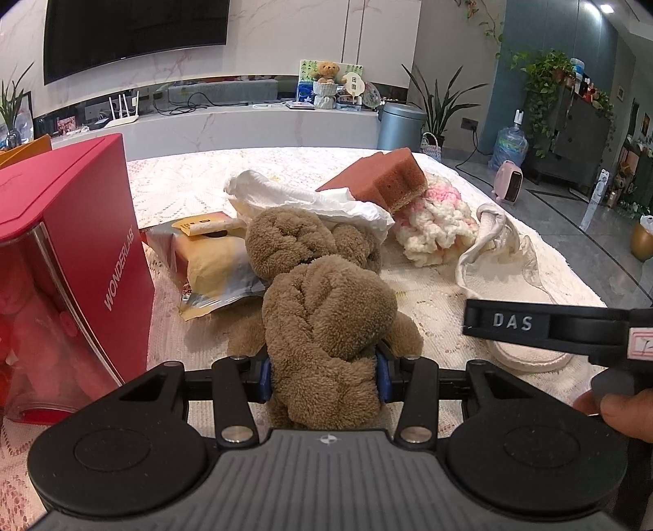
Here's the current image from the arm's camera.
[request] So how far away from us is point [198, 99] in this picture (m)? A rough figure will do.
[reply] Estimated at 1.4 m.
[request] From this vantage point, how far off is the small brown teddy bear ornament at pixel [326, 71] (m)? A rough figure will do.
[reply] I'd estimate 1.4 m.
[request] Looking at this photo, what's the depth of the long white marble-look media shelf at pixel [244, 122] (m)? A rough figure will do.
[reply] 1.3 m, roughly.
